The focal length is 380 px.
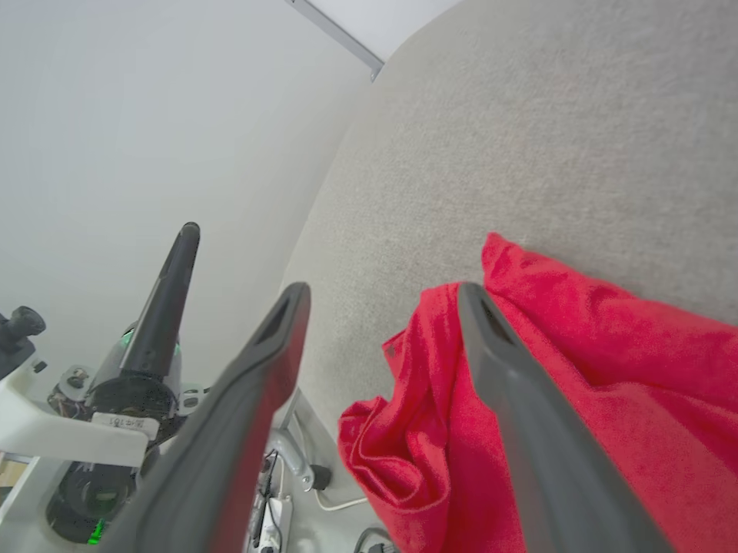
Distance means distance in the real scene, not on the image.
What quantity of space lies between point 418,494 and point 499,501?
0.035 metres

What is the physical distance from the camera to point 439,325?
0.651 feet

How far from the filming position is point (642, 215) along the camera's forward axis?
6.47 inches

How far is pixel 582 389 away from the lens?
14.5 cm

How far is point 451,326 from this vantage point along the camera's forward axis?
19.8 centimetres

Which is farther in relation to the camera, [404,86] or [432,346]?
[404,86]

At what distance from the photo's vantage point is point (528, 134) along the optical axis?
0.240 m

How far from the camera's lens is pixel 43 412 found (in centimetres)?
19.0

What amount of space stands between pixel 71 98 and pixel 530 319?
0.916 meters

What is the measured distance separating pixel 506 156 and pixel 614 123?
0.067 m

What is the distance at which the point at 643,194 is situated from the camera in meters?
0.167

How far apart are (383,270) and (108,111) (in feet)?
2.459

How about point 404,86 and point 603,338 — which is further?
point 404,86

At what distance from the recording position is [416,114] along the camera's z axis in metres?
0.377

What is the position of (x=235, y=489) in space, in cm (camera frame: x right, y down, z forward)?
(-2.2, 3.6, 6.3)

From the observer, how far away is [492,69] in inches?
11.93

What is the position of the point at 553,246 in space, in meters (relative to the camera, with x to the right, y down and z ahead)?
(0.097, -0.016, 0.195)

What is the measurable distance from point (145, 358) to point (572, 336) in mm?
225

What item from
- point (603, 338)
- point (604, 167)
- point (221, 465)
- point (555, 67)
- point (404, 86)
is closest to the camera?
point (221, 465)

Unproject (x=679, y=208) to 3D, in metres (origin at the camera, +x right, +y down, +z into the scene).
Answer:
(0.132, -0.029, 0.153)

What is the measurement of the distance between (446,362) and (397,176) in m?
0.214

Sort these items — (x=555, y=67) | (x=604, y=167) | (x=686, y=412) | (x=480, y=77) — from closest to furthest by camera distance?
(x=686, y=412) < (x=604, y=167) < (x=555, y=67) < (x=480, y=77)

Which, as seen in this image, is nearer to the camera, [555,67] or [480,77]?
[555,67]
